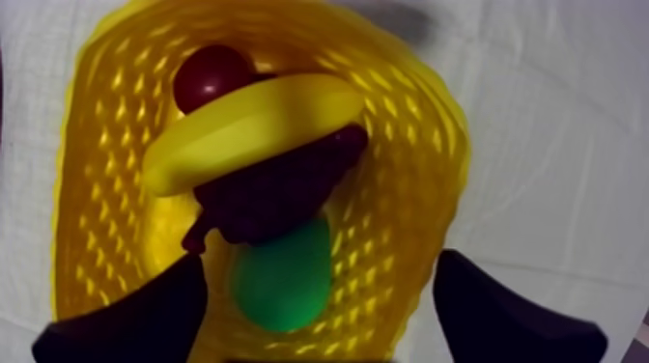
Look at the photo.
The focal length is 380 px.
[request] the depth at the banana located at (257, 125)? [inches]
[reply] about 7.0 in
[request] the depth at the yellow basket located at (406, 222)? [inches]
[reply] about 7.9 in
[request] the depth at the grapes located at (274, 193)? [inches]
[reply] about 7.9 in
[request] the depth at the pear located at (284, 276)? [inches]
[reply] about 8.5 in
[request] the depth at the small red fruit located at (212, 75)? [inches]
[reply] about 7.3 in
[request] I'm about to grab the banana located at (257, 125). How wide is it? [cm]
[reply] about 3.7 cm
